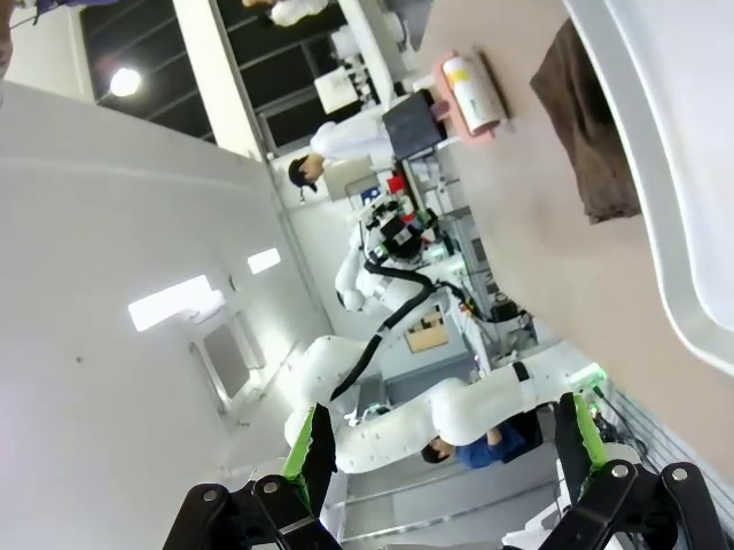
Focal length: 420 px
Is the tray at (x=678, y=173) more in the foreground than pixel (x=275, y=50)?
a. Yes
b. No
a

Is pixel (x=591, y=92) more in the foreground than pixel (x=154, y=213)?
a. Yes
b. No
a

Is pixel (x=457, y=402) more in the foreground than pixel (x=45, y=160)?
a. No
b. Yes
b

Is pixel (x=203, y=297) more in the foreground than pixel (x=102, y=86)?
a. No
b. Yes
b

